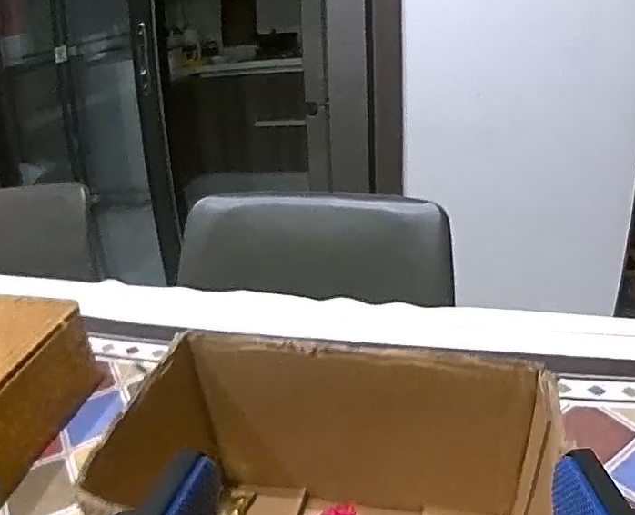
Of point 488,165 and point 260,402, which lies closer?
point 260,402

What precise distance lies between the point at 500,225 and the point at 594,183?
0.862 ft

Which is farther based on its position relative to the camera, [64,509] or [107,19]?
[107,19]

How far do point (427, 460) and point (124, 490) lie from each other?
19.3 centimetres

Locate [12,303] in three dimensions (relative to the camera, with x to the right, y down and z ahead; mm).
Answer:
(-339, 44, 554)

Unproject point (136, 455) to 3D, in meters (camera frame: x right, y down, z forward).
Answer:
(-0.106, 0.110, 0.294)

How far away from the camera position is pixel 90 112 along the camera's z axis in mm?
1686

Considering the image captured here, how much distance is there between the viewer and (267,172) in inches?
140.04

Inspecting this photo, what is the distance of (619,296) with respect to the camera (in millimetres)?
1350

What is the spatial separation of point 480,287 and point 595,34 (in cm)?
71.9

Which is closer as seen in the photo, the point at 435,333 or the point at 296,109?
the point at 435,333

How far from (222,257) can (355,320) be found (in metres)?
0.217

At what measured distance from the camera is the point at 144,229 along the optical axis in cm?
183.8

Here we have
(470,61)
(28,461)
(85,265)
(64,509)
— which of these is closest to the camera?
(64,509)

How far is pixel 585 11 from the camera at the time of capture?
42.79 inches

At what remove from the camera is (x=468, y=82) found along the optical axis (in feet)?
4.054

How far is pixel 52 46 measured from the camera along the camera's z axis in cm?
160.9

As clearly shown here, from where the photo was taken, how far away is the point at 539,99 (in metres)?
1.205

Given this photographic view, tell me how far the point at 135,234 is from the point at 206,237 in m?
1.190

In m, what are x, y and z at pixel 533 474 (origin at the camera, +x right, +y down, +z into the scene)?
(0.125, 0.127, 0.294)

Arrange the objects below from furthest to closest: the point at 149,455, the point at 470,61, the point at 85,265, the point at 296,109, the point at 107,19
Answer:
the point at 296,109 > the point at 107,19 > the point at 470,61 > the point at 85,265 > the point at 149,455

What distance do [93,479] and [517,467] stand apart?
258 millimetres

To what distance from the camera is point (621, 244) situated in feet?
4.224
